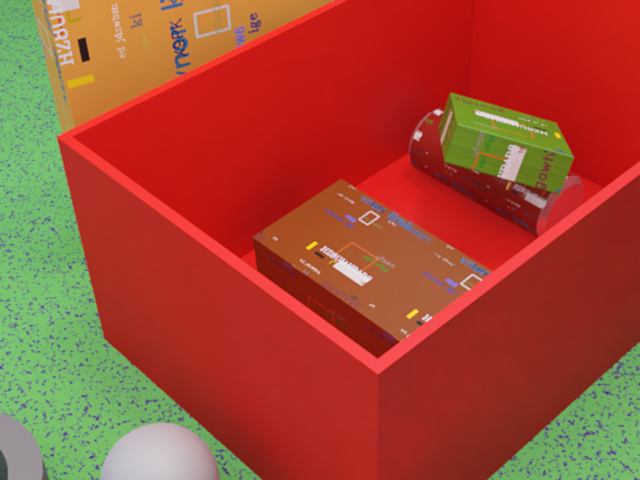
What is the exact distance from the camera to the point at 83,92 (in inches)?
26.89

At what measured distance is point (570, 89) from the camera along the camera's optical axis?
31.65 inches

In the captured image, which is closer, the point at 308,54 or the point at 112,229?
the point at 112,229

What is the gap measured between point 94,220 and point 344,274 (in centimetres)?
16.8

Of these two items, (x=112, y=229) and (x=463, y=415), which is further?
(x=112, y=229)

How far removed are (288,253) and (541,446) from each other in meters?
0.21

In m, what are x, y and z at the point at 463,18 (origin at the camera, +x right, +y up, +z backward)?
(0.114, 0.176, -0.834)

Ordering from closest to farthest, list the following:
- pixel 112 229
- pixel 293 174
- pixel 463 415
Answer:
pixel 463 415, pixel 112 229, pixel 293 174

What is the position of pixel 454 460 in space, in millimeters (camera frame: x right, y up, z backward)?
(74, -121, -575)

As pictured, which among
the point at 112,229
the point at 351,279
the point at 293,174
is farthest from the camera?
the point at 293,174

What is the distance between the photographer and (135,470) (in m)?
0.56

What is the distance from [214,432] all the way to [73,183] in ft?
0.57

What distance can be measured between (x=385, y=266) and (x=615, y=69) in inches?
9.14

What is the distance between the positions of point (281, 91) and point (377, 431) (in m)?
0.30

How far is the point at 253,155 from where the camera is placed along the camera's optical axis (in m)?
0.73

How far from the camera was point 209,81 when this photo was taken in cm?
66.8

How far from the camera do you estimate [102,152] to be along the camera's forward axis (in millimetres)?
633

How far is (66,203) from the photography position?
837 mm

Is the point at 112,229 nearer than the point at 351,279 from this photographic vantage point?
Yes

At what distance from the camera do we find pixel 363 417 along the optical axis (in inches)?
19.50

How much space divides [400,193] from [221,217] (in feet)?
0.53

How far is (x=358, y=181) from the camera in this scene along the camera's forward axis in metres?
0.84

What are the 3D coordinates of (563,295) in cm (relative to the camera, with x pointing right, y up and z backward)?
(13.3, -3.0, -57.4)
